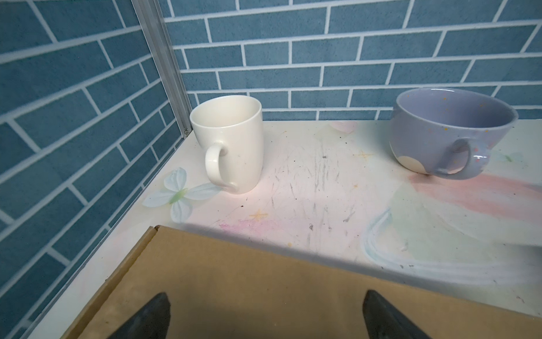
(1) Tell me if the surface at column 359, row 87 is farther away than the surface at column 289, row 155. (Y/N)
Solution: Y
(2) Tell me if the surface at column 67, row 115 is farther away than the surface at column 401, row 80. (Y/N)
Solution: N
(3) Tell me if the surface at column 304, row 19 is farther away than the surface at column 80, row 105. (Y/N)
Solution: Y
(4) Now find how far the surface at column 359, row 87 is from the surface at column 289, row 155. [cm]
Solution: 21.4
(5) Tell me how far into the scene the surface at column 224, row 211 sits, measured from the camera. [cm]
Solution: 25.2
